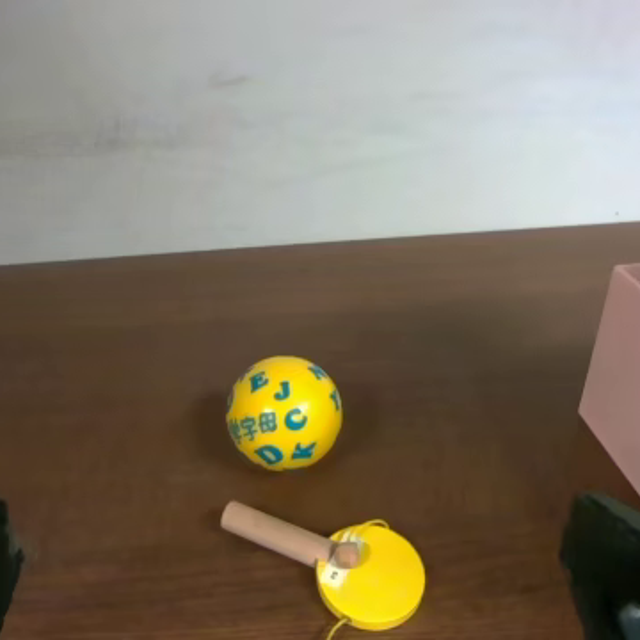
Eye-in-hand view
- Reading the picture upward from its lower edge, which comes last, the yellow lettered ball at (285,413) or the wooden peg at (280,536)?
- The yellow lettered ball
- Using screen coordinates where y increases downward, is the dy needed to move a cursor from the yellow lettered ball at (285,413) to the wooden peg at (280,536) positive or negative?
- Positive
